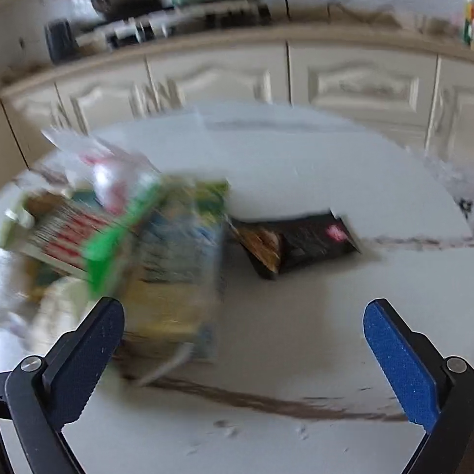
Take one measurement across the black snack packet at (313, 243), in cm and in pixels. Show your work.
True size ≈ 7.7 cm
Opposite edges: (245, 249), (353, 241)
Apparent size = √((353 - 245)² + (249 - 241)²) = 108 px
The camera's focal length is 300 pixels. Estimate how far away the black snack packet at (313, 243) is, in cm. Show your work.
Depth = focal length · true size / apparent size = 300 · 7.7 / 108 = 21.4 cm
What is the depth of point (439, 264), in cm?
18.4
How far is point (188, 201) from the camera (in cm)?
20.0
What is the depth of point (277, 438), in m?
0.118
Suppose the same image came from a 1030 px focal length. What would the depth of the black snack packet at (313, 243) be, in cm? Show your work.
Depth = focal length · true size / apparent size = 1030 · 7.7 / 108 = 73.4 cm
